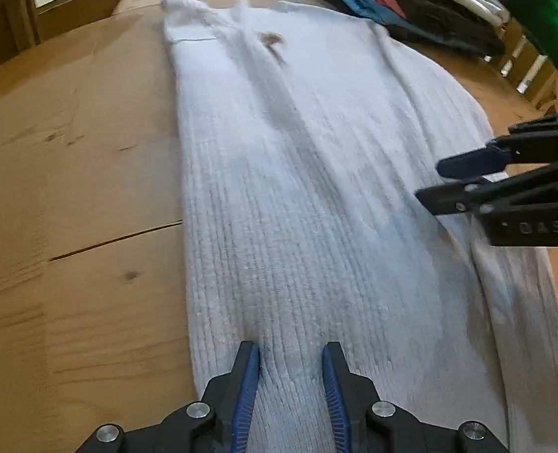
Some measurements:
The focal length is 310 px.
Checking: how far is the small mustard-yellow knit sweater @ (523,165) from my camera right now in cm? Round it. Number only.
not visible
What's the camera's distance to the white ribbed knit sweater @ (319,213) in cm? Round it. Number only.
15
